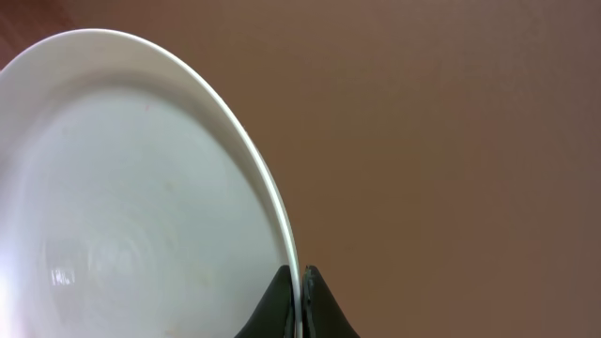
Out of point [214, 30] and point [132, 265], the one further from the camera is point [214, 30].
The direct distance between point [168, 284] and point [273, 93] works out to 32.2 cm.
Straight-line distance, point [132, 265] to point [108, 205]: 3.1 cm.
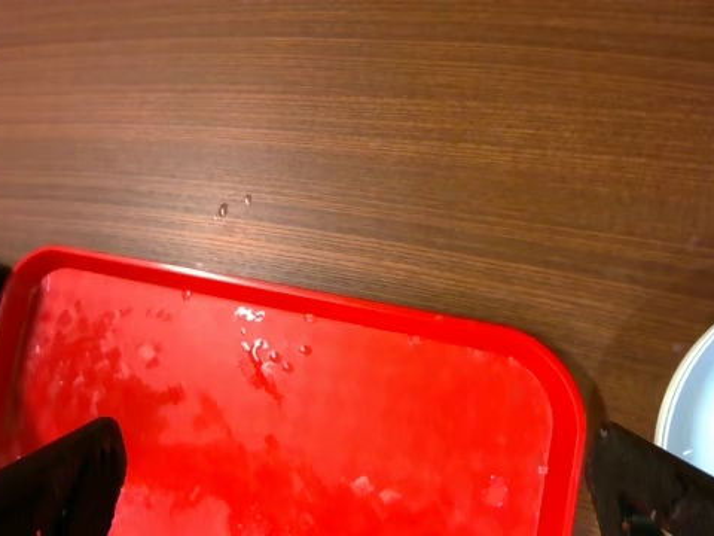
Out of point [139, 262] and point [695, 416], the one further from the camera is point [139, 262].
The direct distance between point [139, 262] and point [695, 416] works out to 33.4 cm.
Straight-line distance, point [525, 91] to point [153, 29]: 29.0 cm.
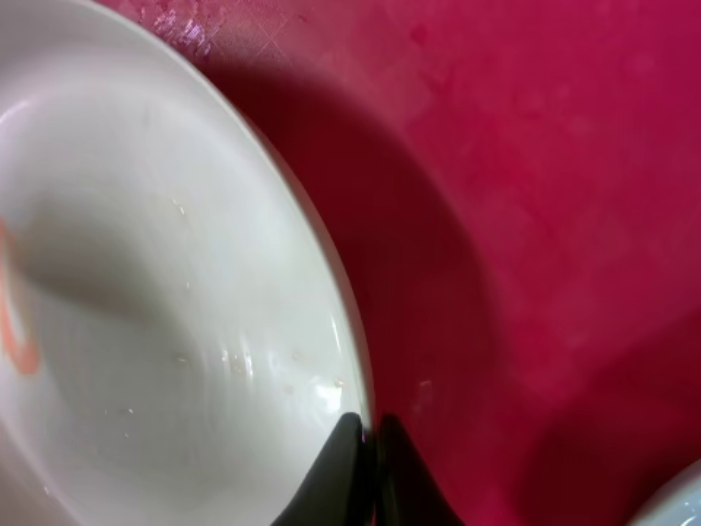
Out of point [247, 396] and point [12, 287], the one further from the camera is point [12, 287].
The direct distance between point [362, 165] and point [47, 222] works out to 8.7 cm.
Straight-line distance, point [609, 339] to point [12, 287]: 16.0 cm.
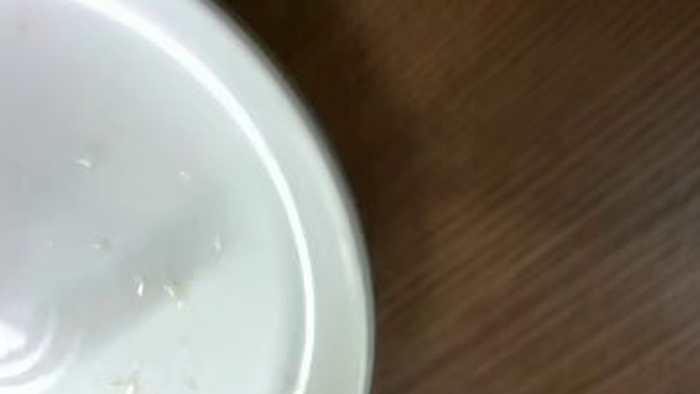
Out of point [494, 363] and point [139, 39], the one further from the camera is point [494, 363].
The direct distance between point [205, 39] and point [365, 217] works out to 5.5 cm.
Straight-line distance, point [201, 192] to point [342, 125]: 3.6 cm.
